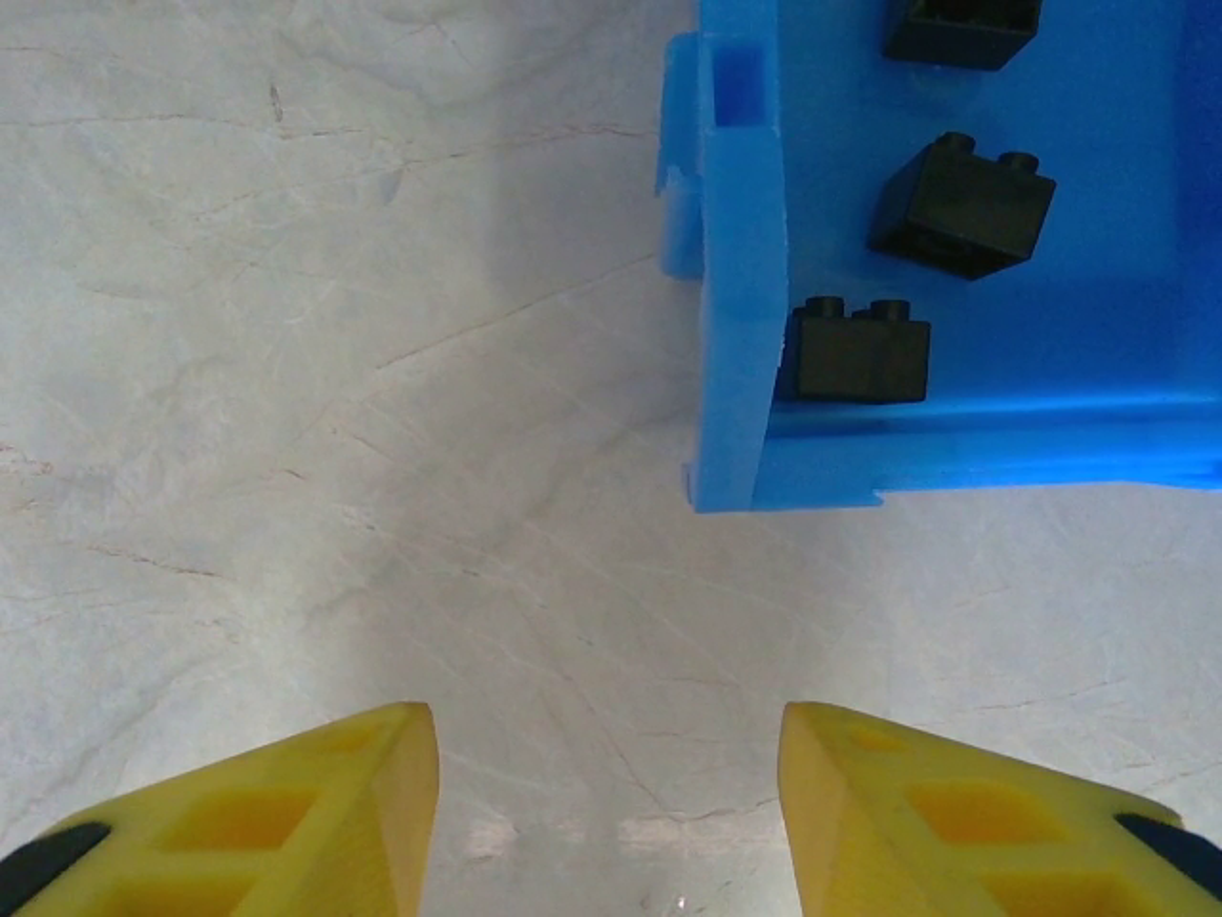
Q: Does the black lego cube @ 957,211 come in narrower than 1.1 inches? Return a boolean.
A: false
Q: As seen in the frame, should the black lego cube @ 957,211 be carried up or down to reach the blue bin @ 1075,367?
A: down
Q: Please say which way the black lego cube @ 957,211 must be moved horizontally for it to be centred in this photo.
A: left
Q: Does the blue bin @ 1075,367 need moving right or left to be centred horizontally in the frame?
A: left
